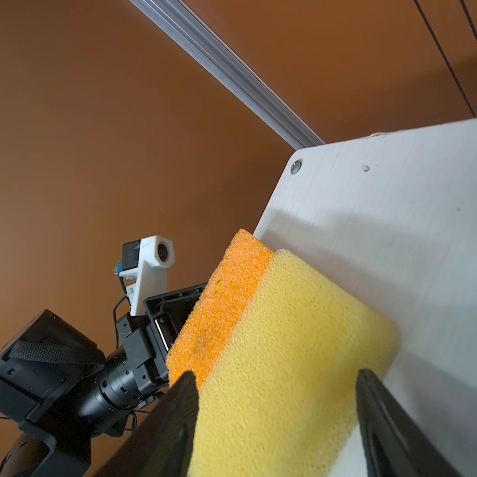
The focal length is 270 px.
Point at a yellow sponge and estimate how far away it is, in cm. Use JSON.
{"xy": [278, 406], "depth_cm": 10.8}
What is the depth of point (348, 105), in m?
0.497
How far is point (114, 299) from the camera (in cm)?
50.3
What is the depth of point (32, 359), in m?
0.226
